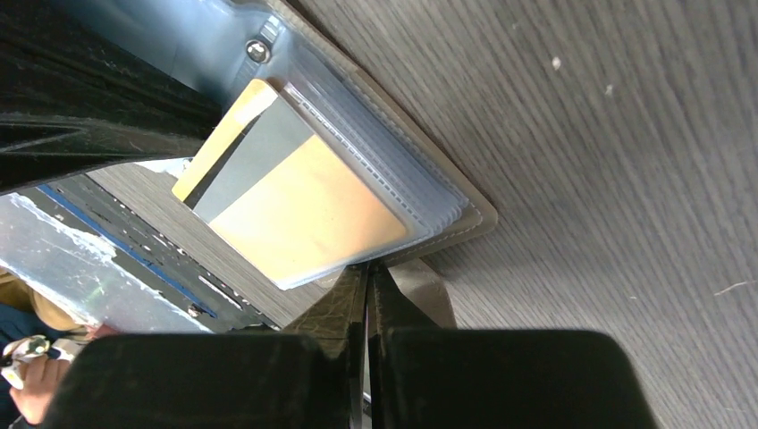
What's the lateral misalignment of the tan-gold credit card relative to the jaws?
[1] right 29 millimetres
[2] left 29 millimetres
Answer: 2
